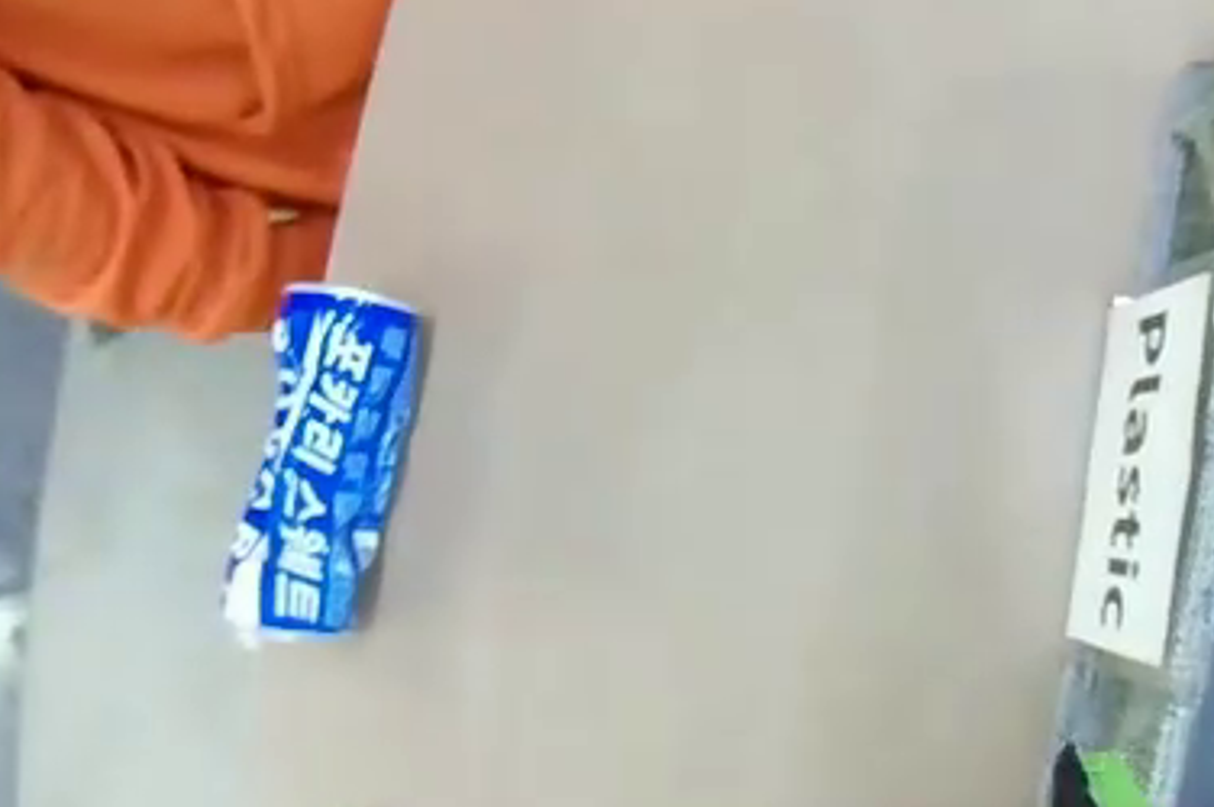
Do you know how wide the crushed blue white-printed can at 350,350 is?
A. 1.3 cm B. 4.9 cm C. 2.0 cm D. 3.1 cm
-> B.
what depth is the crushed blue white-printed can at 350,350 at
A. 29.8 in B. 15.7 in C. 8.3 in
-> B.
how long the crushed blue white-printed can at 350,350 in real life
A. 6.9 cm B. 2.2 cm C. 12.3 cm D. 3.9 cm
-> C.
